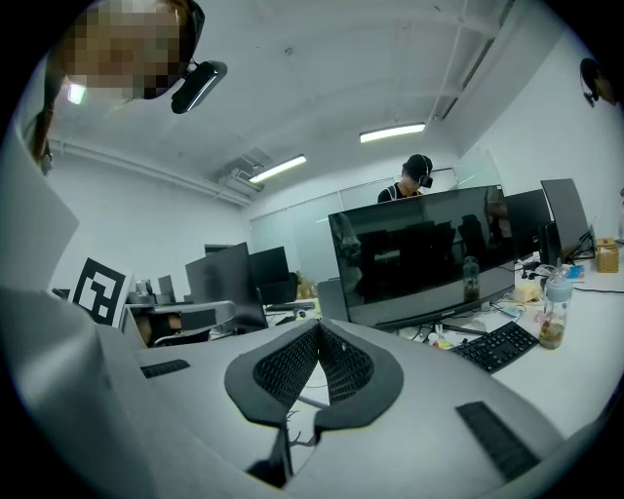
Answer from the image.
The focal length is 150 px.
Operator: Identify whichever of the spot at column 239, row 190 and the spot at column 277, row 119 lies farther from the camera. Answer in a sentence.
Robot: It's the spot at column 239, row 190.
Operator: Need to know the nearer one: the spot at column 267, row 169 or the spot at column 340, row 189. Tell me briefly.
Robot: Closer: the spot at column 267, row 169
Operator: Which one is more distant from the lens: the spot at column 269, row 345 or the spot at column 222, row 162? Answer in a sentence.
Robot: I think the spot at column 222, row 162.
